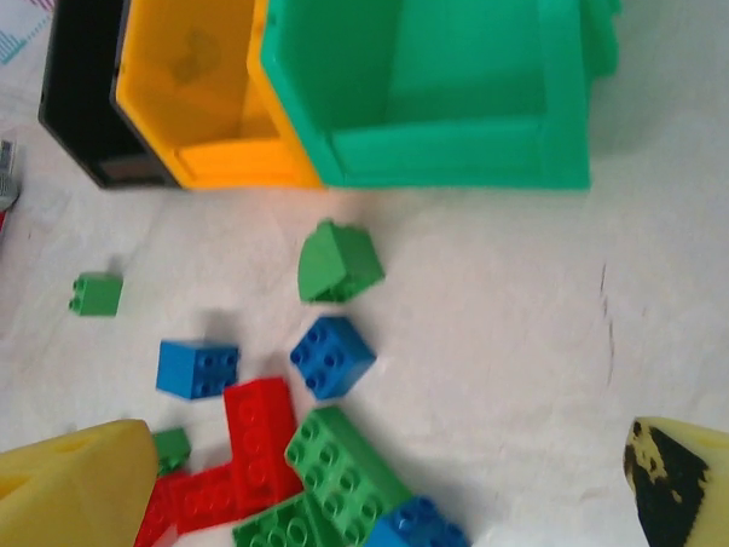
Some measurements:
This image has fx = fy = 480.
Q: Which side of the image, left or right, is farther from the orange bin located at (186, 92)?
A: Right
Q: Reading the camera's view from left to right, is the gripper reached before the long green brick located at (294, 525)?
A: No
